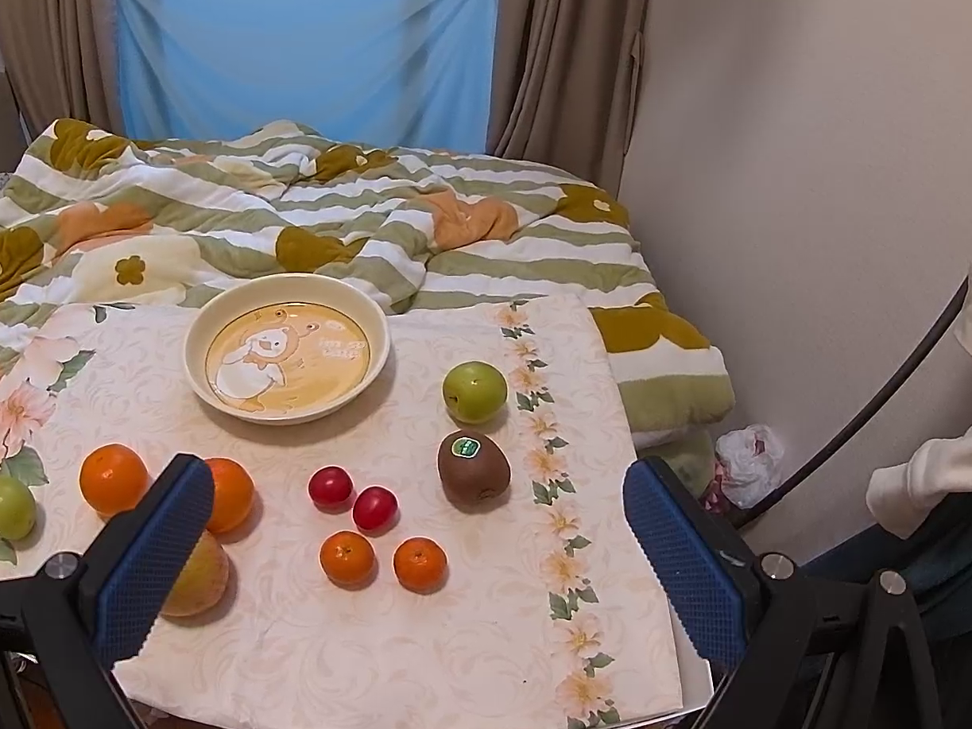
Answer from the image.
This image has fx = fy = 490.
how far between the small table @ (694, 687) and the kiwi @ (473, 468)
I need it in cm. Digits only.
24.8

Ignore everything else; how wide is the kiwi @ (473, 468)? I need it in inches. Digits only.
2.0

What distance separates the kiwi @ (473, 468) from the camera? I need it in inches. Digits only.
13.6

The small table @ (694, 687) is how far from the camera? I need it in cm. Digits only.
23.3

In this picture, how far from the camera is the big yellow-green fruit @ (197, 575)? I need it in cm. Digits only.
25.7

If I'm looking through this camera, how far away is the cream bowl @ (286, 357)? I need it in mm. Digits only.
467

